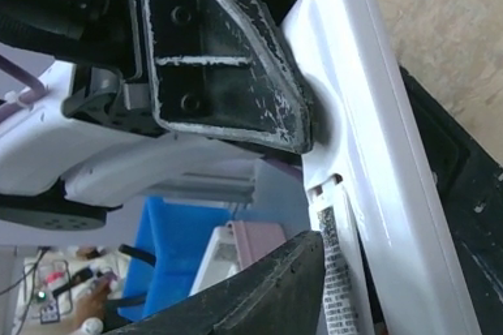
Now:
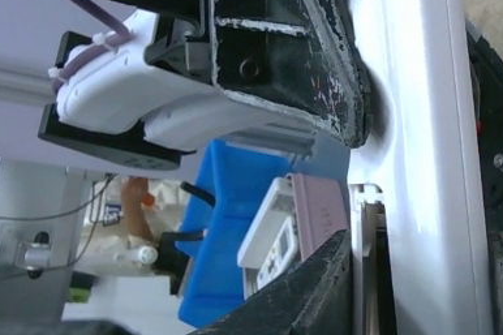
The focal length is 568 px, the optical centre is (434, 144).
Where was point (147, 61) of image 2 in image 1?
[66, 114]
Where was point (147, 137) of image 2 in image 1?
[69, 196]
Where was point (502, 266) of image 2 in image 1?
on the gripper
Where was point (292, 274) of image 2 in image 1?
on the gripper
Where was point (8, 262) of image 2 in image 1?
out of view
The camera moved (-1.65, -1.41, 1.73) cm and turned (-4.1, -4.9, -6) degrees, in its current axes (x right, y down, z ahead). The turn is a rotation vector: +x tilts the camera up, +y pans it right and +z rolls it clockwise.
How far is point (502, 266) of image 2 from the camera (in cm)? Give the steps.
Same point in image 1: it moves with the camera, so can't triangulate
Depth ≈ 11.5 cm
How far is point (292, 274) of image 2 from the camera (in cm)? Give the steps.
Same point in image 1: it moves with the camera, so can't triangulate
Depth ≈ 10.6 cm
